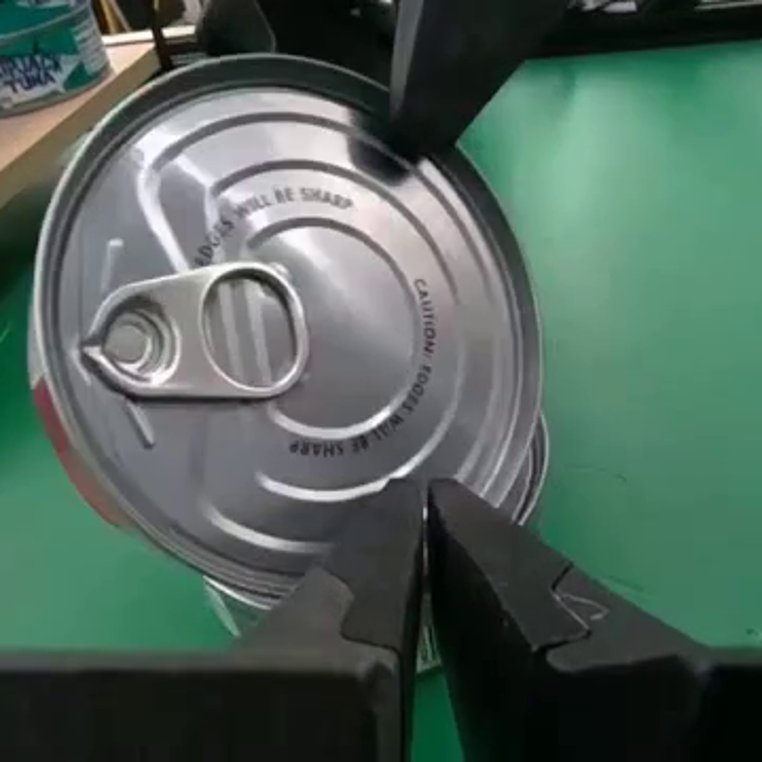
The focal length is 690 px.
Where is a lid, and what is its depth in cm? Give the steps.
Position in the image: (286, 324)
Edge pixels: (51, 404), (501, 219)
Size in pixels = sqrt((501 - 51)^2 + (404 - 219)^2) = 487 px
Real size: about 8.6 cm
Depth = focal length * real size / size in pixels = 690 * 8.6 / 487 = 12.2 cm
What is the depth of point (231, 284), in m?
0.112
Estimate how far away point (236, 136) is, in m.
0.113
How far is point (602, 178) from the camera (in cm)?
29.0
